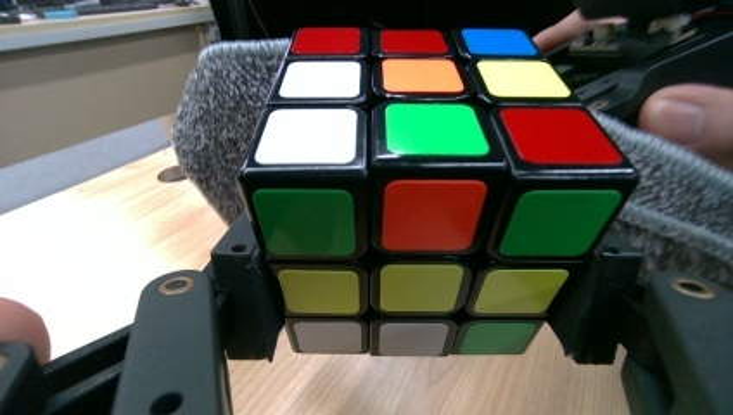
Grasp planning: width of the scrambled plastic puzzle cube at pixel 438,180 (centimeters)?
6.4
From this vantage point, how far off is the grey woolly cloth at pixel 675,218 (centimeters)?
11.1
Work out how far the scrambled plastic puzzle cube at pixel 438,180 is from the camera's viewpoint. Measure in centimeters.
6.2
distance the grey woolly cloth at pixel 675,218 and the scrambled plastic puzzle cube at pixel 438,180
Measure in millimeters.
95
